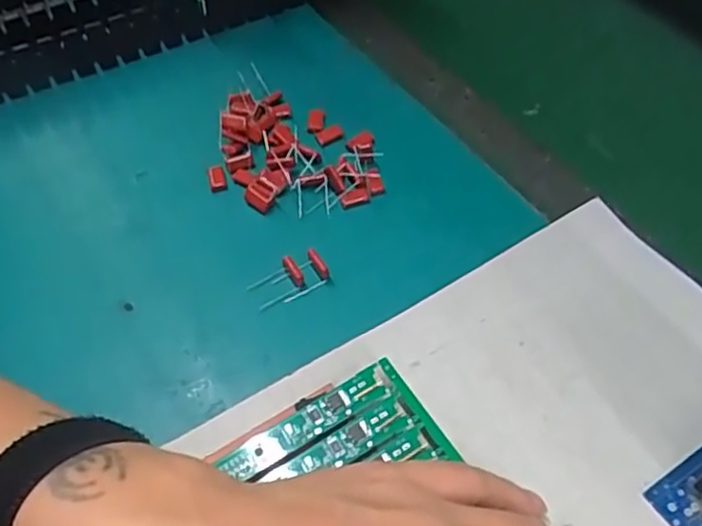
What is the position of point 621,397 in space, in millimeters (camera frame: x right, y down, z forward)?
(121, 60, 306)

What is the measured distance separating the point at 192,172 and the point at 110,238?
0.192 feet

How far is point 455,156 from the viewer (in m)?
0.395

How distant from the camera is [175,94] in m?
0.431

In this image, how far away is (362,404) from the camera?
0.969ft

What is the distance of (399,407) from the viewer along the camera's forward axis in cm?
29.5

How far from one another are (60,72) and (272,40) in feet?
0.456

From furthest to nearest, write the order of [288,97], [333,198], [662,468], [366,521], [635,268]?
[288,97] → [333,198] → [635,268] → [662,468] → [366,521]

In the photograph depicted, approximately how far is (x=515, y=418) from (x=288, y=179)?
0.592 ft

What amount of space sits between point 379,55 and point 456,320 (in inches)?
8.13

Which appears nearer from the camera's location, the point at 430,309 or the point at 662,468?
the point at 662,468

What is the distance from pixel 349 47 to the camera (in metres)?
0.456

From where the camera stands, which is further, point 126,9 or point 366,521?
point 126,9

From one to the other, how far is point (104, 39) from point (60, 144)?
0.255 feet

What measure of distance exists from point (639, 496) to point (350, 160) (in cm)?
22.2

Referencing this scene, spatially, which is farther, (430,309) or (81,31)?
(81,31)

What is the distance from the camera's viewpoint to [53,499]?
8.12 inches

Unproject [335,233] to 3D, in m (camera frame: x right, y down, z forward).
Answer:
(-0.008, -0.016, 0.374)

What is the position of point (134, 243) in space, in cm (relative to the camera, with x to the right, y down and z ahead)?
(-12.0, -1.1, 37.8)

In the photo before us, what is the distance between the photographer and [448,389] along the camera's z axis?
317 millimetres

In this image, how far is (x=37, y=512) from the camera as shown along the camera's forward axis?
205 millimetres

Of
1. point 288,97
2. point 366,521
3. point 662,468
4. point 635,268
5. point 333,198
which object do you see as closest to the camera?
point 366,521

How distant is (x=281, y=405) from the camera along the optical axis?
31.1 cm
